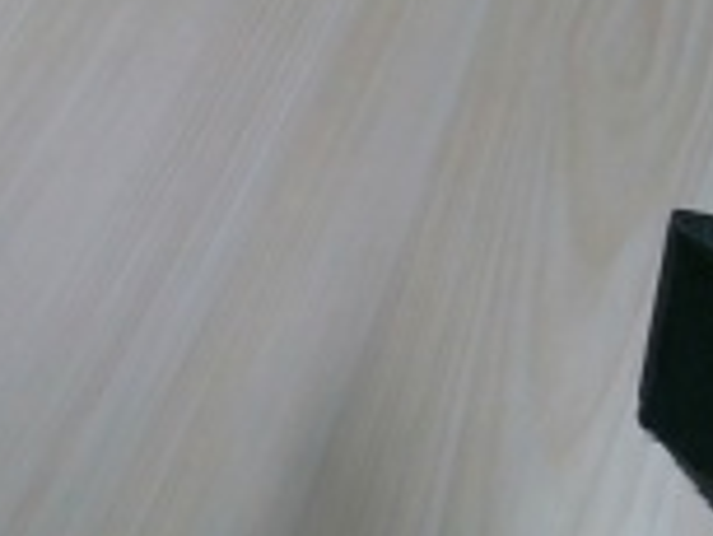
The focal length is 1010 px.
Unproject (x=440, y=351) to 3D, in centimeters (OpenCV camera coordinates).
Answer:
(1.5, 1.6, 19.7)

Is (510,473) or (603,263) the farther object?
(603,263)

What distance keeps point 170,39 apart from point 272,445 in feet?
0.33

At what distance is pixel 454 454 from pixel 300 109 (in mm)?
83

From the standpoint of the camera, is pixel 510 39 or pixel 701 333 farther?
pixel 510 39

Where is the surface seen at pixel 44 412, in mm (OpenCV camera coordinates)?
(-57, 26, 178)

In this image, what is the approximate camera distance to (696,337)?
0.10 metres

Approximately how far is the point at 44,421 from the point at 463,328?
0.266 ft

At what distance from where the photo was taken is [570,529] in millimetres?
183

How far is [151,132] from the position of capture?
21.5cm

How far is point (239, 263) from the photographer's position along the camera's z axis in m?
0.20

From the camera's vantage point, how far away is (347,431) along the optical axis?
185 millimetres

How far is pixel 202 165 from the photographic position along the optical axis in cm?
21.2

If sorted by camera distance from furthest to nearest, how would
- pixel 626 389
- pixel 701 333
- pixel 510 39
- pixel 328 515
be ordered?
pixel 510 39, pixel 626 389, pixel 328 515, pixel 701 333

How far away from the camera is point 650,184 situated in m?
0.23

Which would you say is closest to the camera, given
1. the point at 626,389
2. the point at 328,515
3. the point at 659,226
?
the point at 328,515

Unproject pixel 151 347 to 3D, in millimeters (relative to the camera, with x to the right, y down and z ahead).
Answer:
(-39, 15, 188)

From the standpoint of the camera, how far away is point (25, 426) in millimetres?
176

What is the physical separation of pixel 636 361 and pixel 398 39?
90 mm

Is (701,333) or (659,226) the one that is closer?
(701,333)

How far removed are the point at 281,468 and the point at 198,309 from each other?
0.04 meters

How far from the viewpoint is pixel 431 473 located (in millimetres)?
184

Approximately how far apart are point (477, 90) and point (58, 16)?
99 mm
